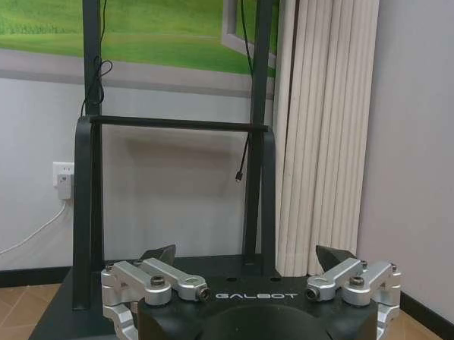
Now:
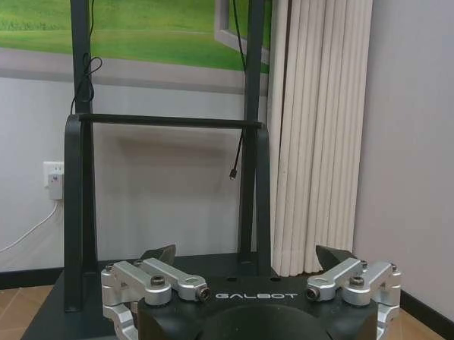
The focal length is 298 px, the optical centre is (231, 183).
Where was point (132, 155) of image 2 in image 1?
[139, 156]
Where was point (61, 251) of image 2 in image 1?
[70, 250]
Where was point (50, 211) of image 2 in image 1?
[58, 210]
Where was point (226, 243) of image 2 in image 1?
[231, 245]
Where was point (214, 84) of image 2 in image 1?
[221, 87]
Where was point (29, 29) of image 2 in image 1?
[42, 33]
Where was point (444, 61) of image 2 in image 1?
[450, 66]
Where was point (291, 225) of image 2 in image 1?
[295, 227]
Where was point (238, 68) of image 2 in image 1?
[244, 72]
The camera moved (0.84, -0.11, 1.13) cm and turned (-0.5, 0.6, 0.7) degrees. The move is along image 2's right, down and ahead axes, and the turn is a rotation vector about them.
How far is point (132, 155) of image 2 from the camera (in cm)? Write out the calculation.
Match in image 1: (139, 156)
Lens distortion: small
With the camera's turn undone = (139, 156) rotated by (0.5, -0.6, -0.7) degrees = (135, 154)
Disparity in x = 135 − 132 = 3 px, too small to triangulate
Depth by eye ≈ 102.7 cm
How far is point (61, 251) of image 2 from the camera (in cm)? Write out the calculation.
Match in image 1: (70, 250)
Lens distortion: small
With the camera's turn undone = (70, 250) rotated by (0.5, -0.6, -0.7) degrees = (67, 250)
Disparity in x = 67 − 61 = 6 px, too small to triangulate
Depth by eye ≈ 101.4 cm
